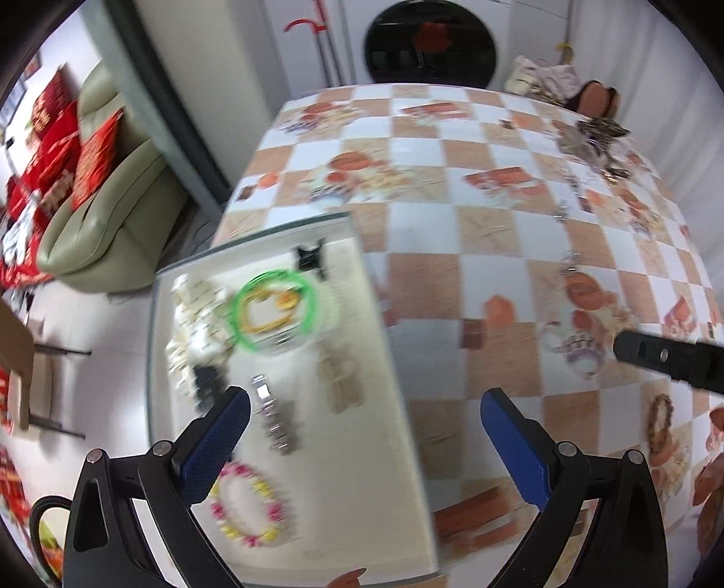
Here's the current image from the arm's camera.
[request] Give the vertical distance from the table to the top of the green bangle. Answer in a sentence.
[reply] Measured up from the table, the highest point of the green bangle is at 0.021 metres.
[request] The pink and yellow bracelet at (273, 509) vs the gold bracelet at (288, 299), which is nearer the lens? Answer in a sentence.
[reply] Of the gold bracelet at (288, 299) and the pink and yellow bracelet at (273, 509), the one nearer the lens is the pink and yellow bracelet.
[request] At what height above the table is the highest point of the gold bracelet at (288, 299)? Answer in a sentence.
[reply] The top of the gold bracelet at (288, 299) is 0.021 metres above the table.
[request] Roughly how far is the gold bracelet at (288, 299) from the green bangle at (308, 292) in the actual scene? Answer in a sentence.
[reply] The Euclidean distance from the gold bracelet at (288, 299) to the green bangle at (308, 292) measures 0.018 metres.
